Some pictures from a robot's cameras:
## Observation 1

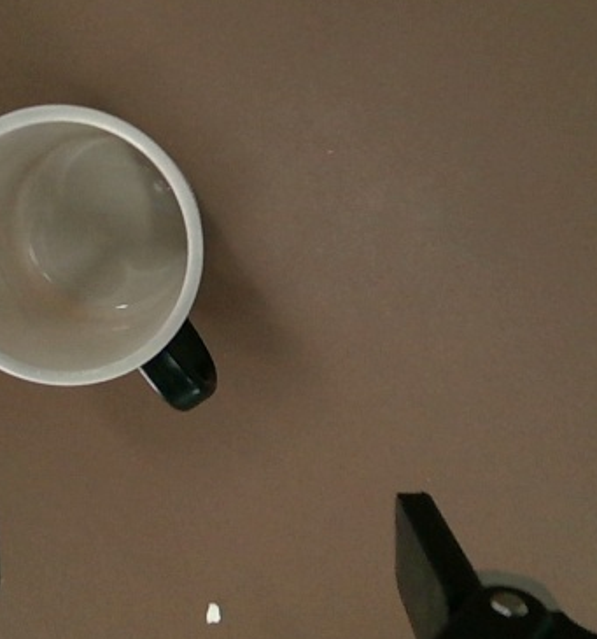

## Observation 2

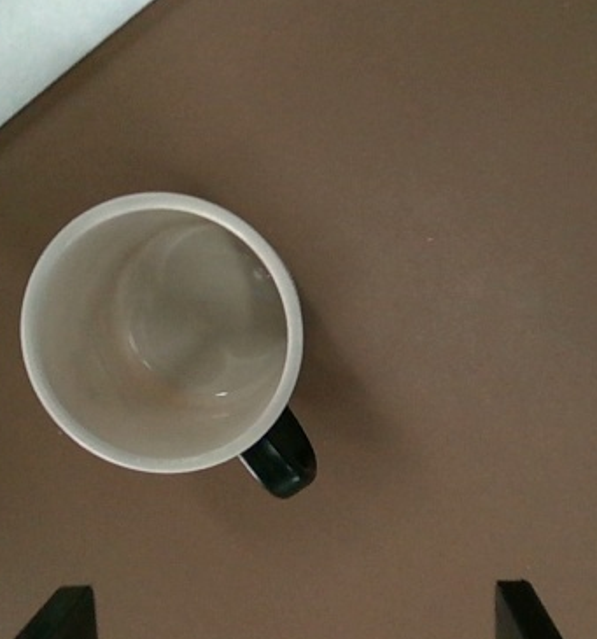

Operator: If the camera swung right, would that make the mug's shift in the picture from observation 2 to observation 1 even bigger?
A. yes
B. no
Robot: A. yes
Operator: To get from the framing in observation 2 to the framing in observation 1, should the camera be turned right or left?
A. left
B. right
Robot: B. right
